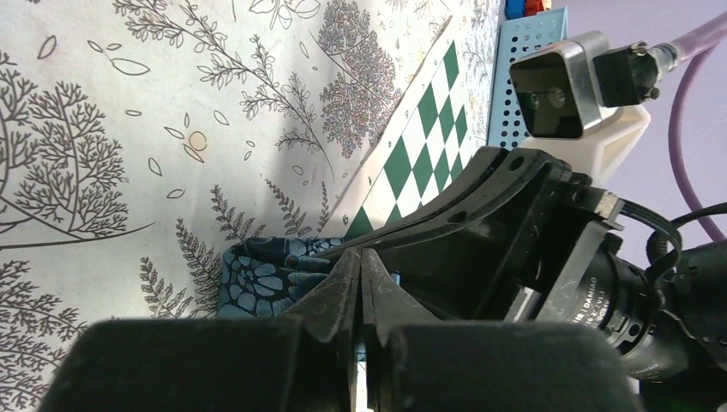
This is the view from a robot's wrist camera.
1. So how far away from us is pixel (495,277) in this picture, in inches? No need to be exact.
That's 6 inches.
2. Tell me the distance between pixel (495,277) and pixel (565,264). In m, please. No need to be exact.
About 0.03 meters.
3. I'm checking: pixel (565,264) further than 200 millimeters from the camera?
no
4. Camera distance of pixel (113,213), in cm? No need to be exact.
Somewhere near 12 centimeters.
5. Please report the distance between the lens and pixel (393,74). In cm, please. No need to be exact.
Approximately 27 centimeters.
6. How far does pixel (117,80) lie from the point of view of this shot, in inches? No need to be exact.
Estimated at 4 inches.
